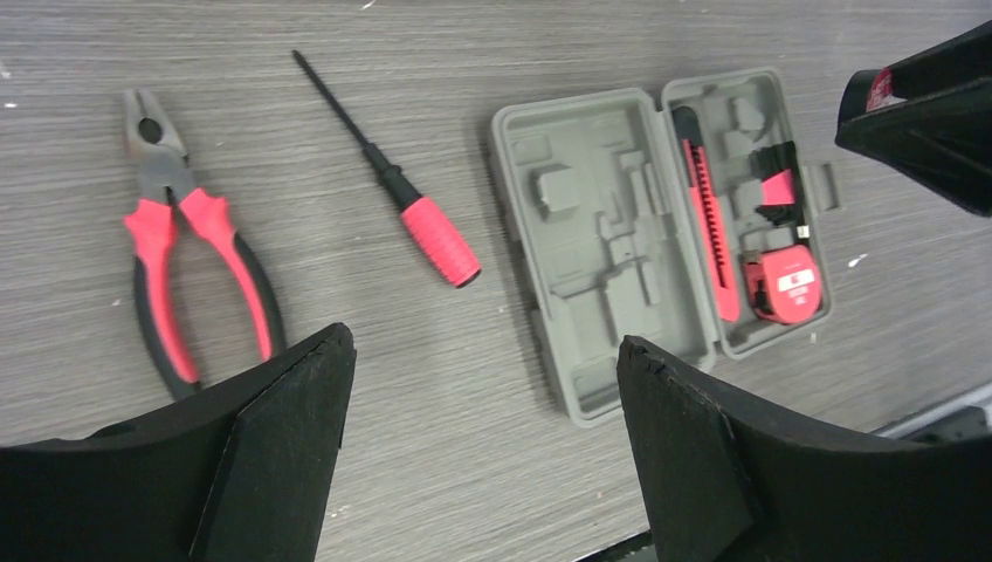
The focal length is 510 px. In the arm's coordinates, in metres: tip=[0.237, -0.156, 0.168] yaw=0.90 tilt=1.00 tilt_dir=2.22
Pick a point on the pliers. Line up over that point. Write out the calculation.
Pliers: pixel (166, 184)
Where the gripper would land: (392, 334)
Error right in the picture ≈ -0.114 m
Error up in the picture ≈ 0.073 m
Picture right, in the arm's axes = (cos(yaw), sin(yaw)) = (cos(0.90), sin(0.90)) = (0.622, 0.783)
Picture up, in the arm's axes = (-sin(yaw), cos(yaw)) = (-0.783, 0.622)
Move = error right · picture right + error up · picture up = -0.114 · (0.622, 0.783) + 0.073 · (-0.783, 0.622) = (-0.128, -0.044) m
Target = tip + move = (0.237, -0.156) + (-0.128, -0.044) = (0.109, -0.200) m
Distance to move = √((-0.128)² + (-0.044)²) = 0.135 m
Already lined up (within 0.02 m)? 0.135 ≥ 0.02, so no
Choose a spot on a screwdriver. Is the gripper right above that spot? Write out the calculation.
Screwdriver: pixel (435, 234)
Where the gripper would land: (392, 334)
Error right in the picture ≈ 0.019 m
Error up in the picture ≈ 0.056 m
Picture right, in the arm's axes = (cos(yaw), sin(yaw)) = (cos(0.90), sin(0.90)) = (0.622, 0.783)
Picture up, in the arm's axes = (-sin(yaw), cos(yaw)) = (-0.783, 0.622)
Move = error right · picture right + error up · picture up = 0.019 · (0.622, 0.783) + 0.056 · (-0.783, 0.622) = (-0.032, 0.050) m
Target = tip + move = (0.237, -0.156) + (-0.032, 0.050) = (0.205, -0.106) m
Distance to move = √((-0.032)² + 0.050²) = 0.059 m
Lined up (within 0.02 m)? 0.059 ≥ 0.02, so no
